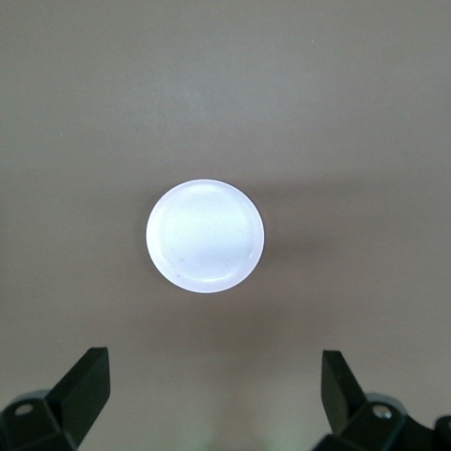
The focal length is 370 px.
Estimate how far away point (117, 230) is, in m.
0.585
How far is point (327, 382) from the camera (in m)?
0.144
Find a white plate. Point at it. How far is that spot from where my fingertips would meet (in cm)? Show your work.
Where the fingertips would meet: pixel (219, 359), depth ≈ 16.4 cm
White plate: pixel (206, 236), depth ≈ 58.5 cm
Forward = object depth - fingertip depth = 58.5 - 16.4 = 42.1 cm
Right of the fingertips ≈ -4.8 cm
Down from the fingertips ≈ -4.5 cm
Total distance = √(forward² + right² + down²) = √(42.1² + (-4.8)² + (-4.5)²) = 42.6 cm
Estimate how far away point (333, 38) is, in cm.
52.6
